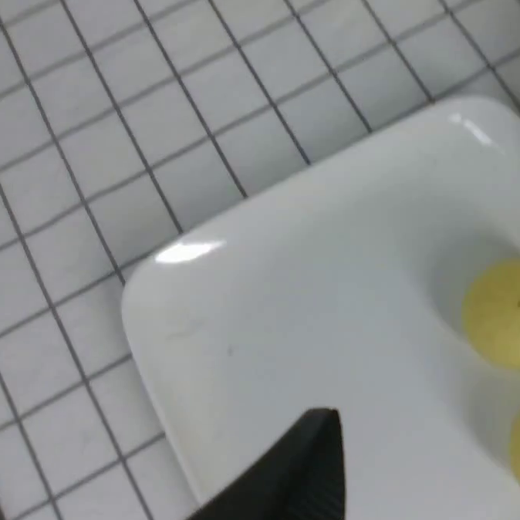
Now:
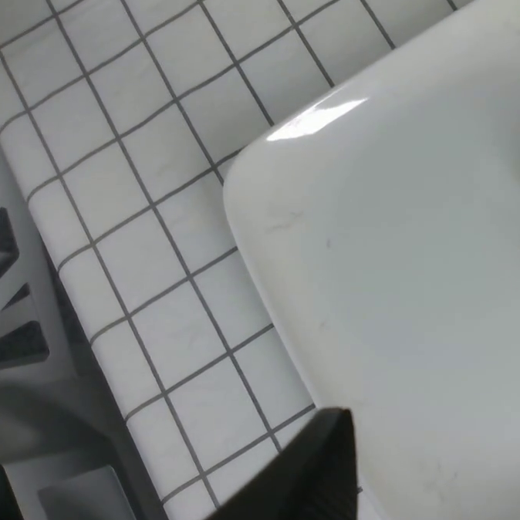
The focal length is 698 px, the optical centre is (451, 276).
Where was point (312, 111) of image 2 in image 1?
[218, 225]
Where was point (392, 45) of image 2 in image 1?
[307, 160]
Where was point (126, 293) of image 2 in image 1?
[18, 395]
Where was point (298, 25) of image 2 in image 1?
[214, 136]
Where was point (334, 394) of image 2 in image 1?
hidden
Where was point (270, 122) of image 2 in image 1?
[179, 229]
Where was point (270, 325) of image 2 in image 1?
[162, 433]
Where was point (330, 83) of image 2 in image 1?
[243, 193]
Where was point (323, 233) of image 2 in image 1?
[226, 343]
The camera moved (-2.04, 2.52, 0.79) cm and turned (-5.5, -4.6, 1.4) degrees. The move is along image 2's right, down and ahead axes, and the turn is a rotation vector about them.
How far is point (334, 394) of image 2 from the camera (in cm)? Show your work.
Same point in image 1: hidden, so can't triangulate
Depth by eye ≈ 35.6 cm
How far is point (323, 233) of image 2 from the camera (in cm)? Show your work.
Same point in image 1: (226, 343)
Lens distortion: small
With the camera's turn undone = (226, 343) rotated by (5.5, 4.6, -1.4) degrees = (288, 280)
Shift in y = 280 − 233 = 47 px
Pixels from centre = 280 − 276 = 4 px
Depth = (focal length × move down − pixels from centre × move ahead) / shift = (698 × 2.52 − 4 × 0.79) / 47 = (1758.96 − 3.16) / 47 = 1755.8 / 47 = 37.4 cm
